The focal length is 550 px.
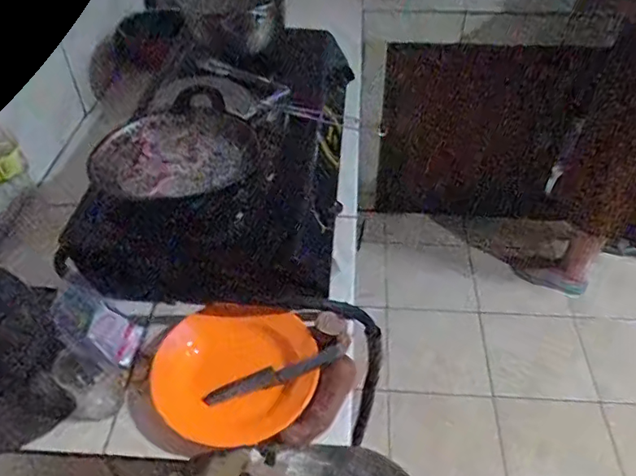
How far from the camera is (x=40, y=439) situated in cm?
66.5

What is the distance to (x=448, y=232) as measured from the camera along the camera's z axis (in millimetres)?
1826

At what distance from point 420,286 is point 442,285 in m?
0.075

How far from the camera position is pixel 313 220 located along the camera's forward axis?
83.1 centimetres

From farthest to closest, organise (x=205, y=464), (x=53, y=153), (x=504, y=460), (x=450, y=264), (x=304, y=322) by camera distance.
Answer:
1. (x=450, y=264)
2. (x=504, y=460)
3. (x=53, y=153)
4. (x=304, y=322)
5. (x=205, y=464)

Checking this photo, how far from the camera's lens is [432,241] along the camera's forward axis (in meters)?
1.810

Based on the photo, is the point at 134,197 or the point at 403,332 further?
the point at 403,332

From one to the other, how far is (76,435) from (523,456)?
1216mm

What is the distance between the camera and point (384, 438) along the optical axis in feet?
5.054

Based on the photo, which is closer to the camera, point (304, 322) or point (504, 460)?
point (304, 322)

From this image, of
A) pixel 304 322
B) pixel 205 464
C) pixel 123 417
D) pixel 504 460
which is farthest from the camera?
pixel 504 460

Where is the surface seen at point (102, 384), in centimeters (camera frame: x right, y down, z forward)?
(-27.5, 18.8, 69.9)

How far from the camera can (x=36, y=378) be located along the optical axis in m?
0.660

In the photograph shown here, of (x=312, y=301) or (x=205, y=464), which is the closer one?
(x=205, y=464)

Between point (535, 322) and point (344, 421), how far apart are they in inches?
49.89

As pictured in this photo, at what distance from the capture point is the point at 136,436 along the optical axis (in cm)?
68.3

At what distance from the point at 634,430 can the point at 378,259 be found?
875 millimetres

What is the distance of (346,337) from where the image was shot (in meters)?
0.755

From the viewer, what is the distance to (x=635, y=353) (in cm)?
161.8

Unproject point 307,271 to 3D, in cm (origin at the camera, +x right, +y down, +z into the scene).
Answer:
(-1.6, 4.9, 79.0)

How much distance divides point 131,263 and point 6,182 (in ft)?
0.824

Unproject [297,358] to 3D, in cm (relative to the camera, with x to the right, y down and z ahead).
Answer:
(-2.8, 16.1, 72.8)

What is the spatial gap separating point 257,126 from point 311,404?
1.430 feet
